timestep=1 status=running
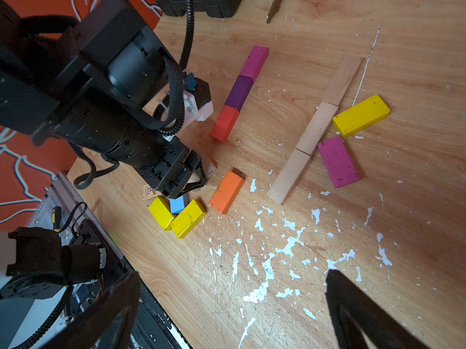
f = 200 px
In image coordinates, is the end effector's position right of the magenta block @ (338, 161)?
No

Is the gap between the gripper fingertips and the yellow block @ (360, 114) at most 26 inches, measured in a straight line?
Yes

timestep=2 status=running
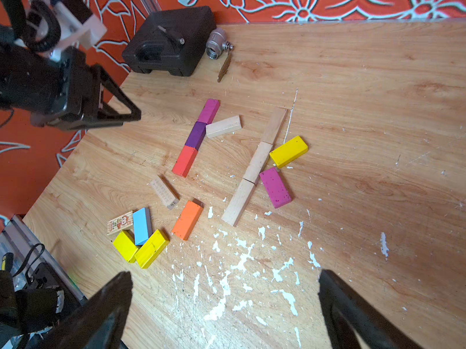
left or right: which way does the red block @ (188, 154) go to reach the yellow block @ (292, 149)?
Right

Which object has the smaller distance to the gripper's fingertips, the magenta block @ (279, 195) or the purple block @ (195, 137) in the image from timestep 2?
The magenta block

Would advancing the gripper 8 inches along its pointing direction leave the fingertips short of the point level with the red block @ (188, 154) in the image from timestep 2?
Yes

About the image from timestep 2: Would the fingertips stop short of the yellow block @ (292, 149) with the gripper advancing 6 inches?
Yes

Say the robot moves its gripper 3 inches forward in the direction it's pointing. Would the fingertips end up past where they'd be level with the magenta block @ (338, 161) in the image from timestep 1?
No

